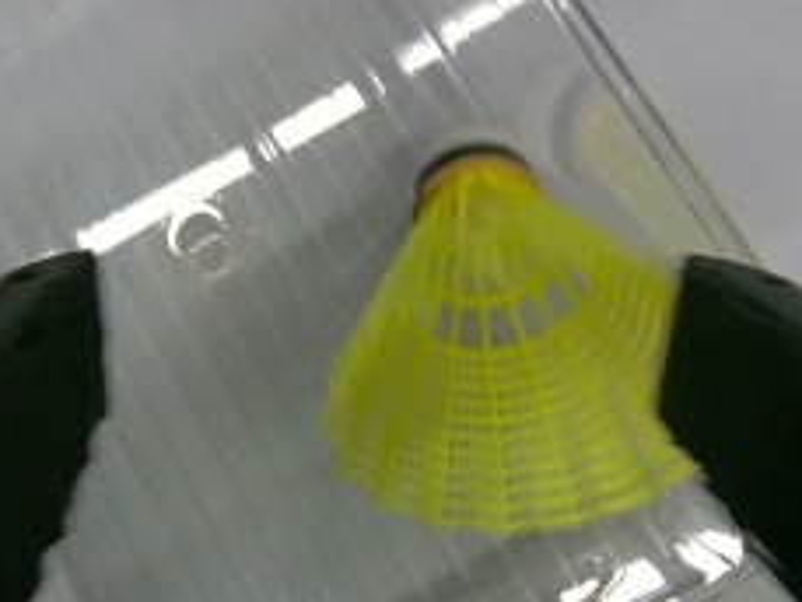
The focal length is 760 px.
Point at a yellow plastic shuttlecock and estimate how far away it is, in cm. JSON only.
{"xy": [492, 428], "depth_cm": 17.4}
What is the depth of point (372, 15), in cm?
19.2
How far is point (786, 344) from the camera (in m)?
0.075
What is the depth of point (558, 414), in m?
0.172
